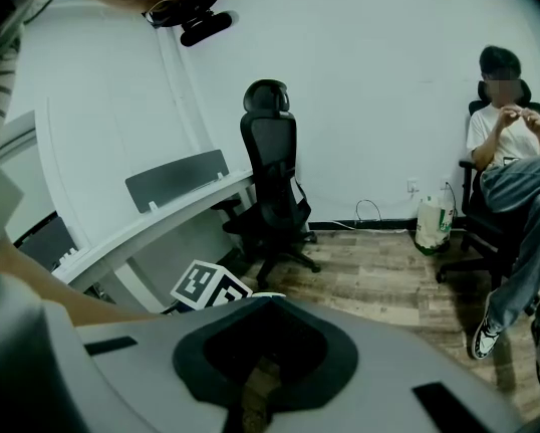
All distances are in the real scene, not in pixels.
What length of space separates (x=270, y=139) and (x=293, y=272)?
87.9 cm

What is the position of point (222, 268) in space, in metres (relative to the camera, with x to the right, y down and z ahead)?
(-0.062, 0.067, 0.186)

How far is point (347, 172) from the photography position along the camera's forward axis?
1071mm

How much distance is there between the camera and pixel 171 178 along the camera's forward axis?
93.3 cm

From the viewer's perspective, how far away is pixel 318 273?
3.153 ft

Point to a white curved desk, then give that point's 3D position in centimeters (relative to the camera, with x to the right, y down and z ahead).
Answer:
[155,225], at (-36.2, 2.5, 41.5)

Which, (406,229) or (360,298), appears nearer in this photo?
(360,298)

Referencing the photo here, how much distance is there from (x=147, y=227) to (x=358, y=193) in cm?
130.2

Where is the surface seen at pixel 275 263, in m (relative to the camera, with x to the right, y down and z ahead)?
(0.045, 0.388, 1.213)

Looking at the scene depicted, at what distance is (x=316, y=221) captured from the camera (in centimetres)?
140.9

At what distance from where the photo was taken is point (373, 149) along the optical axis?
0.901m

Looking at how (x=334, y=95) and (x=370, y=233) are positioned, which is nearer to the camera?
(x=334, y=95)

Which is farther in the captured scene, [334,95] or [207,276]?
[334,95]

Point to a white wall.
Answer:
[355,89]

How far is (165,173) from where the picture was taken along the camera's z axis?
2.944 feet

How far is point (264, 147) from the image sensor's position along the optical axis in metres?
0.701

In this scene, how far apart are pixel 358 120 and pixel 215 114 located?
118.9 centimetres

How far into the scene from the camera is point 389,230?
106.3 cm

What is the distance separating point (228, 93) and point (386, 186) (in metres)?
1.476
